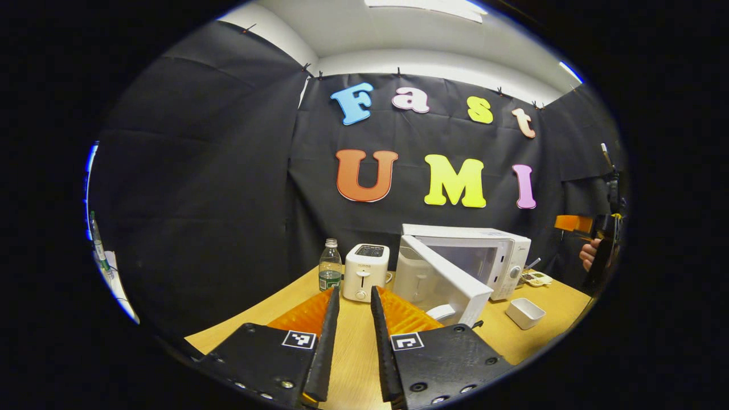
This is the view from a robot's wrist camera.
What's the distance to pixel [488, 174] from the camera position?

~79.3cm

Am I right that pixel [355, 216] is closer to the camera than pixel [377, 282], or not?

No

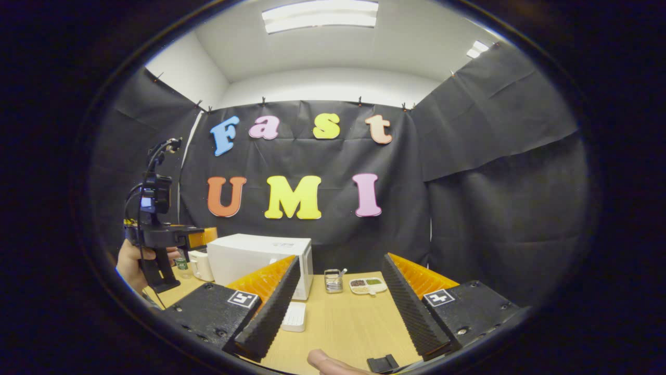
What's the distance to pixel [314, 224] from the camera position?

~99.0cm

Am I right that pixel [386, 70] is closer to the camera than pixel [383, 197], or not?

No

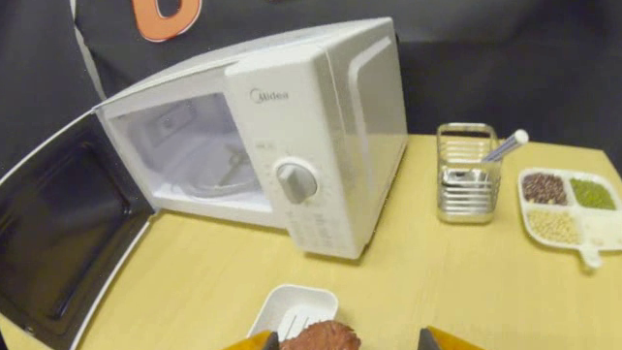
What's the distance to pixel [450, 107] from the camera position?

~58.3cm

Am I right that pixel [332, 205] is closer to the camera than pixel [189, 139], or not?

Yes

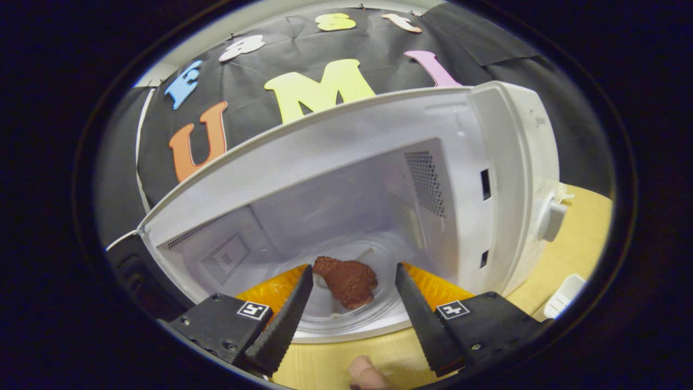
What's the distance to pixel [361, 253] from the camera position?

~29.6cm

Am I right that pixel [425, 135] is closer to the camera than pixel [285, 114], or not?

Yes

